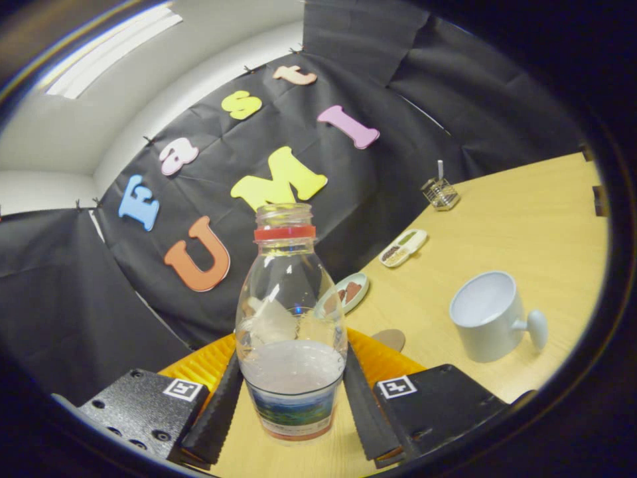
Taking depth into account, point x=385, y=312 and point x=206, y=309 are 80cm apart.
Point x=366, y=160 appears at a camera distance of 88cm.
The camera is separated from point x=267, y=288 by 9cm.
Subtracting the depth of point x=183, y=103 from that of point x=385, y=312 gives -50cm.
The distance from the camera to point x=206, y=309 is 85cm.
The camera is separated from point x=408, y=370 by 8cm.
